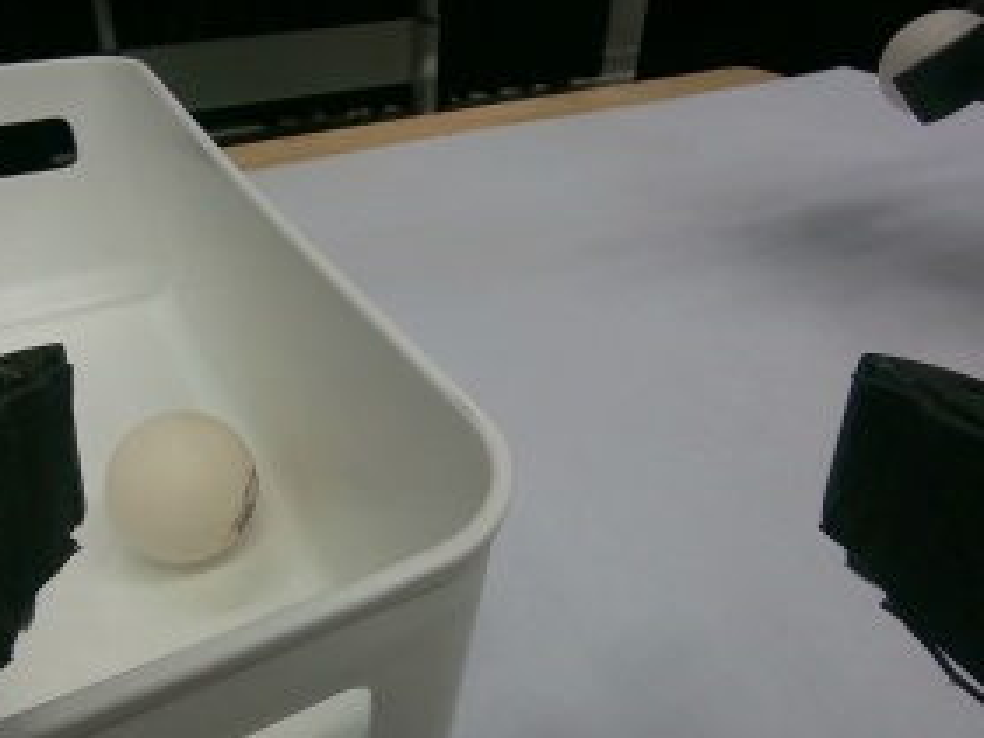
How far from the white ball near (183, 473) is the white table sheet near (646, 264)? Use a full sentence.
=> The straight-line distance between the white table sheet near (646, 264) and the white ball near (183, 473) is 25.4 cm.
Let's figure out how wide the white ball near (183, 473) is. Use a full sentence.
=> The span of the white ball near (183, 473) from edge to edge is 3.8 cm.
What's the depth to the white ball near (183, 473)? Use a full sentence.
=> The camera is separated from the white ball near (183, 473) by 19.4 cm.
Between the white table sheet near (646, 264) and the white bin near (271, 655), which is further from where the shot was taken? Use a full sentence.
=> Comparing the white table sheet near (646, 264) and the white bin near (271, 655), the more distant object is the white table sheet.
